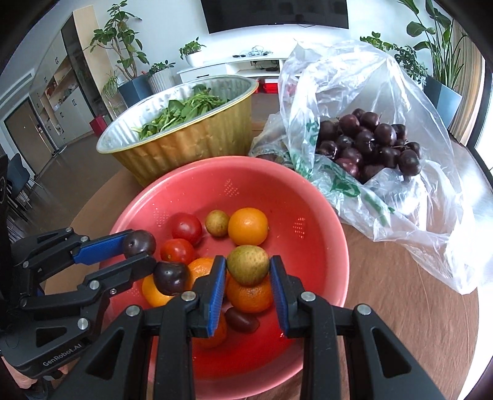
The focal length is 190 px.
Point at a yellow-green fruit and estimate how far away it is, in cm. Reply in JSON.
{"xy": [247, 261], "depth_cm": 11.4}
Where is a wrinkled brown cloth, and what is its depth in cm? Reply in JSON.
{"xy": [377, 285], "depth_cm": 13.6}
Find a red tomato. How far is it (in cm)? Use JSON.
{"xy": [185, 225], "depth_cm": 17.5}
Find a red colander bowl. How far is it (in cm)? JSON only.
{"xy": [247, 366], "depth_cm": 8.5}
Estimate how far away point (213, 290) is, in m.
0.085
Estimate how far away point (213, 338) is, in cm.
11.1
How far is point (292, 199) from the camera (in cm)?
14.9
